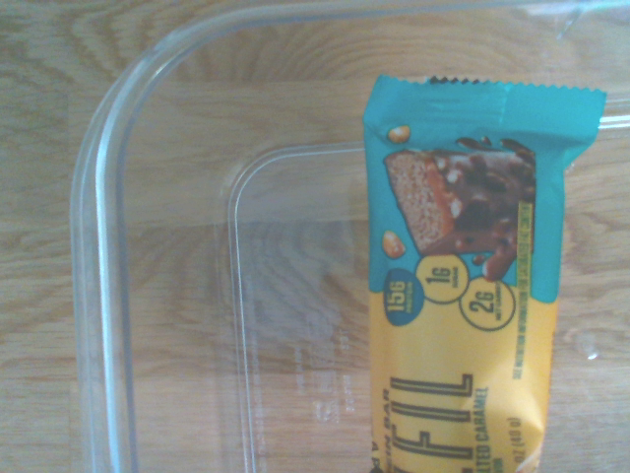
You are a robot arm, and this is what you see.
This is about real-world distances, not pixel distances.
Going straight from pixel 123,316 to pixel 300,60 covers 10.6 cm.
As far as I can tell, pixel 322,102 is 20.6 cm from the camera.
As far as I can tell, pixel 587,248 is 20.4 cm from the camera.
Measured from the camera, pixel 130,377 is 20.0 cm away.
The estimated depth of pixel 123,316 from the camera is 20.1 cm.
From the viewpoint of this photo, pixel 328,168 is 20.5 cm away.
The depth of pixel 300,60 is 20.7 cm.
